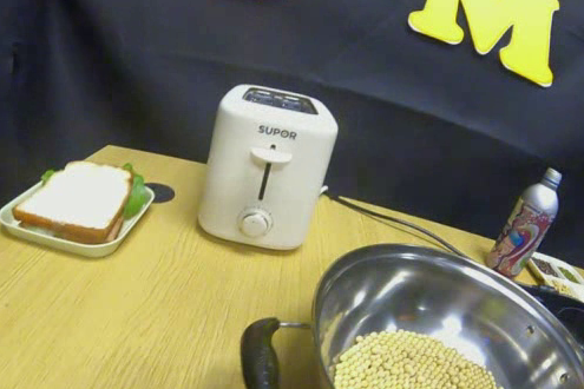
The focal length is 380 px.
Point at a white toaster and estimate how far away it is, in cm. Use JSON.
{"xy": [273, 126], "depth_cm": 31.3}
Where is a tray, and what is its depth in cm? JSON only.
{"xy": [94, 250], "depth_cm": 31.0}
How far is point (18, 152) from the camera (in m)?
0.589
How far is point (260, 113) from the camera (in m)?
0.316
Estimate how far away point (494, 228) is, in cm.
69.3
